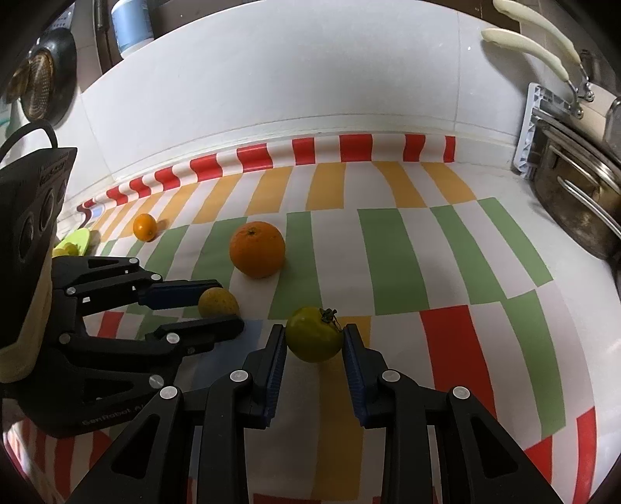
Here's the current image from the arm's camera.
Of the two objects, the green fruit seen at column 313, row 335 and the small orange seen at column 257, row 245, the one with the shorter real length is the green fruit.
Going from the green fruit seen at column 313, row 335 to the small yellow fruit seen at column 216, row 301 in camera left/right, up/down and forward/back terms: 6.0 centimetres left, 1.0 centimetres up and 3.1 centimetres forward.
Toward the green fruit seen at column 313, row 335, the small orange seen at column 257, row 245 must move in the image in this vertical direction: down.
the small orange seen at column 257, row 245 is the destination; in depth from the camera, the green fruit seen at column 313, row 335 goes farther
